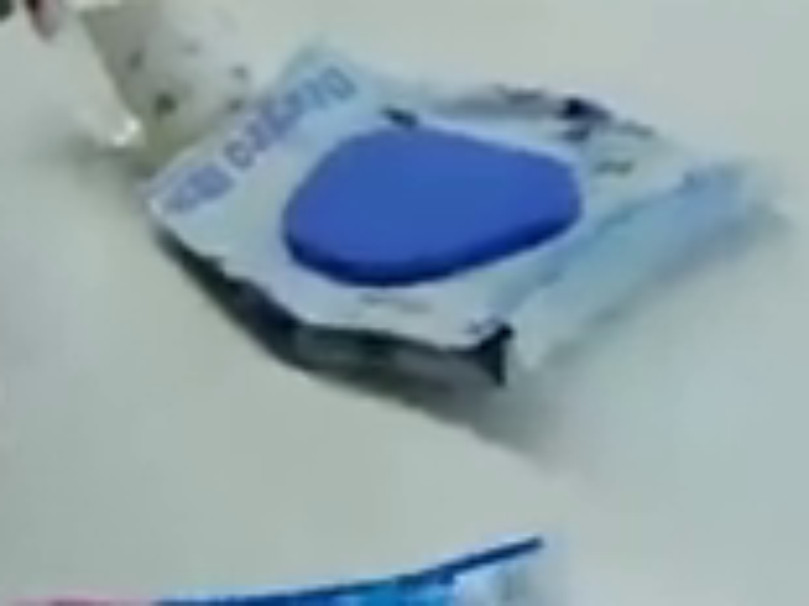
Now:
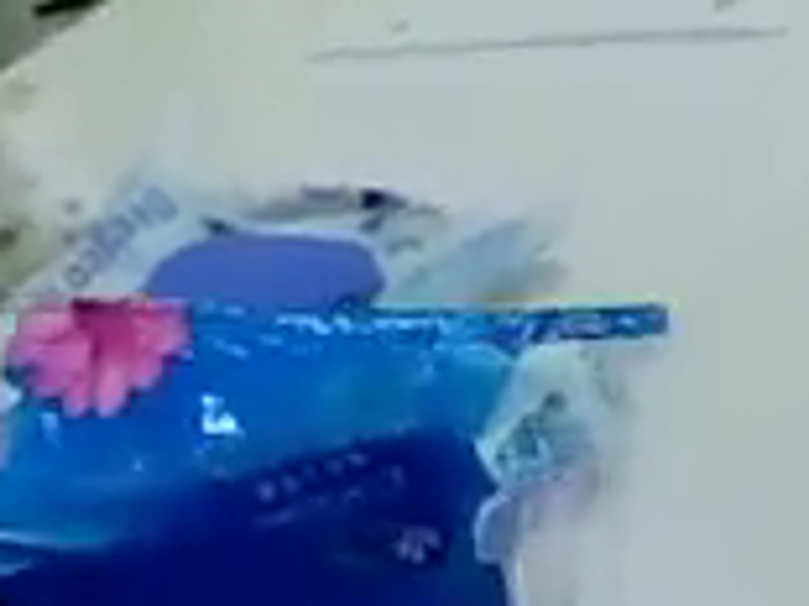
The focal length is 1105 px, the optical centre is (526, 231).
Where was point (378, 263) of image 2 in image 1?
[577, 185]
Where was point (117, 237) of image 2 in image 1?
[286, 115]
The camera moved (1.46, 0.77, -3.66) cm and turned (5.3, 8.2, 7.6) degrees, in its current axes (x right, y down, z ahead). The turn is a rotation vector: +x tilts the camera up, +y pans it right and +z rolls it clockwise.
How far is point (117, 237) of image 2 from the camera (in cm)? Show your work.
In image 1: (286, 115)
Lens distortion: too large to triangulate
Depth ~ 43.9 cm
